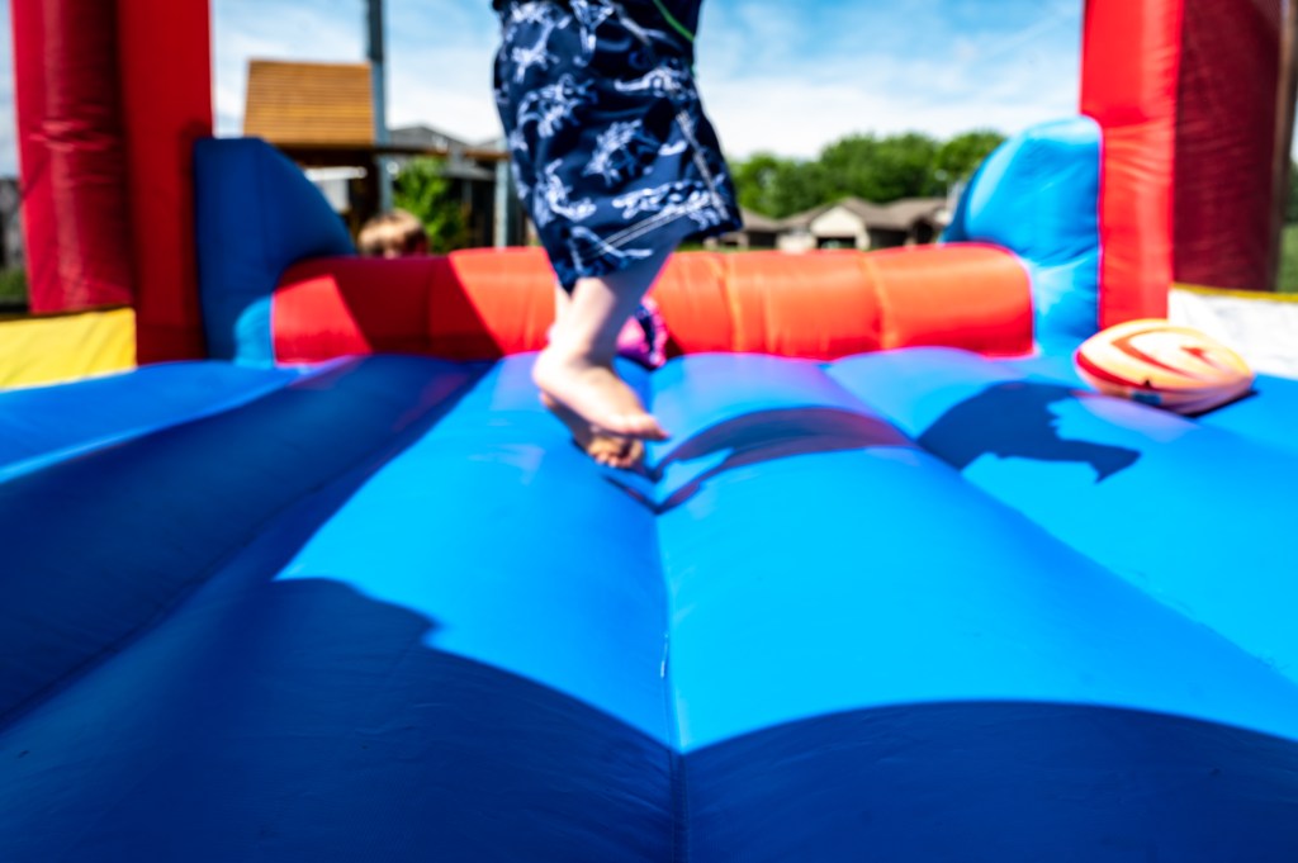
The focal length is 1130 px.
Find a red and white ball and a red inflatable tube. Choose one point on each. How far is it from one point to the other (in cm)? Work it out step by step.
Red and white ball: pixel (1164, 366), depth ≈ 143.2 cm
Red inflatable tube: pixel (682, 292), depth ≈ 205.5 cm
Gap in the image plane ≈ 61.8 cm
Depth gap = 205.5 - 143.2 = 62.3 cm
Distance = sqrt(gap in the image plane^2 + depth gap^2) = sqrt(61.8^2 + 62.3^2) = 87.8 cm
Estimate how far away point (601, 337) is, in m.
1.252
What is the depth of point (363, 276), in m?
2.040
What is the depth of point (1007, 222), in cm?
207.2
